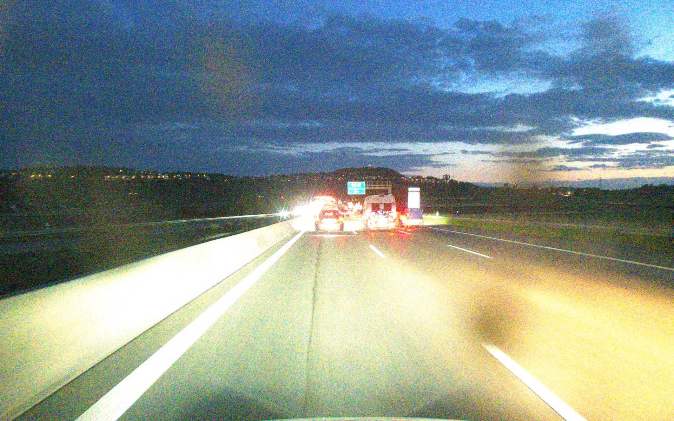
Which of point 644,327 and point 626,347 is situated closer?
point 626,347

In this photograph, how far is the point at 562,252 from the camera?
2036 cm

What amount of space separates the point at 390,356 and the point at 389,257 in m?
11.9

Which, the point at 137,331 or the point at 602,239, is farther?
the point at 602,239

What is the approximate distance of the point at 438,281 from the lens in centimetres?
1209

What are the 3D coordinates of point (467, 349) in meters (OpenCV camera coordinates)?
(1.37, 1.49, 6.22)

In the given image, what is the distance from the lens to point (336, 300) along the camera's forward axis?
9.52 metres

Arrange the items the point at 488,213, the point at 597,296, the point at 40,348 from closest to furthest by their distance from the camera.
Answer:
the point at 40,348 < the point at 597,296 < the point at 488,213

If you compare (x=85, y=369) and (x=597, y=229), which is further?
(x=597, y=229)

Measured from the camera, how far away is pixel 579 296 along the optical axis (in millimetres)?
10018

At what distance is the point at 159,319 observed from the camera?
291 inches

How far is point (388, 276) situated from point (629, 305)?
540cm

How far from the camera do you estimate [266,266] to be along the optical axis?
15006mm

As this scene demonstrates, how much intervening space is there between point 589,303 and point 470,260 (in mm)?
7652

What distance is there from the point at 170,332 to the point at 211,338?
64 centimetres

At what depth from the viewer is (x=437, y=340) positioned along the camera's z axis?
6718 mm

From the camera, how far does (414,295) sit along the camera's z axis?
33.7 ft

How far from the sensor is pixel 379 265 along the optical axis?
15591 millimetres

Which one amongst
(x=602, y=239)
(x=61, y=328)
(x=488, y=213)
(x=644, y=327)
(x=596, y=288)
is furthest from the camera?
(x=488, y=213)

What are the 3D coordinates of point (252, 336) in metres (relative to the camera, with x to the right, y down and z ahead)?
(-1.08, 1.48, 6.81)

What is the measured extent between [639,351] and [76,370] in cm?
576

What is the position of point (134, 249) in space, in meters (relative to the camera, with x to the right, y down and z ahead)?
(-3.90, 0.75, 10.62)

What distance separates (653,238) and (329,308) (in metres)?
20.1
